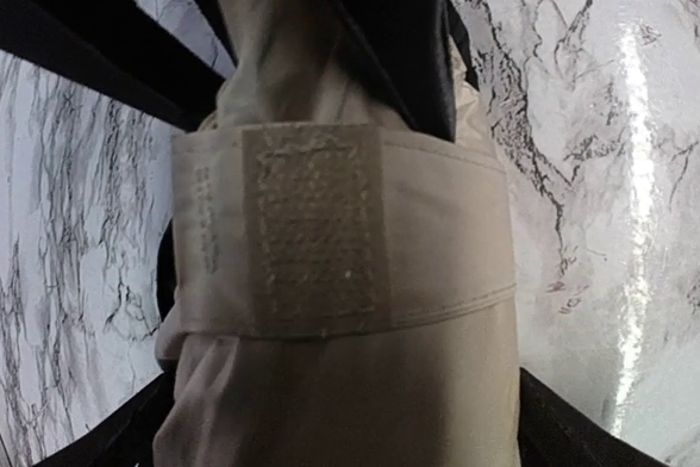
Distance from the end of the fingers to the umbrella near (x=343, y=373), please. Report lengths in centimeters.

4.8

